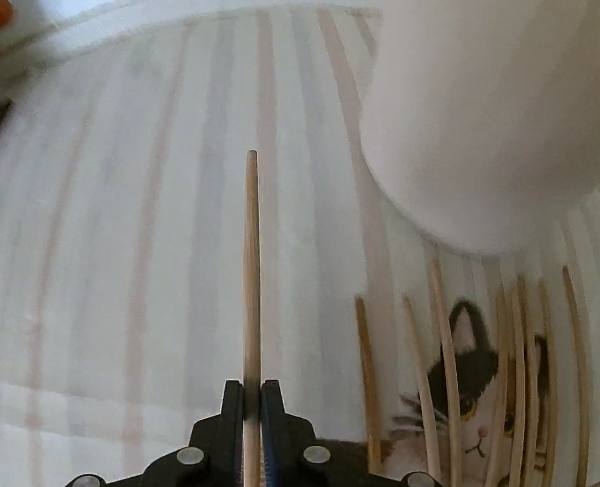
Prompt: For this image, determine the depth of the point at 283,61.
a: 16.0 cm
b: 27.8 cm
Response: b

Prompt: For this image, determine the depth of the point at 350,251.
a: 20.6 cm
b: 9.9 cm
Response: a

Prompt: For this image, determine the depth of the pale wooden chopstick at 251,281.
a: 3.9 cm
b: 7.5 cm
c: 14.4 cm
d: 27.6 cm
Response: c

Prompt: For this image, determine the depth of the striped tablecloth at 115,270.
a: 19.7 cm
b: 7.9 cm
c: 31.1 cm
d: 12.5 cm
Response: a

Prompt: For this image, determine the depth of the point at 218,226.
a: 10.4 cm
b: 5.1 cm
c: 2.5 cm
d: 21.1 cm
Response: d

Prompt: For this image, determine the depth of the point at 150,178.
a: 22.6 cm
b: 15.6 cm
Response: a

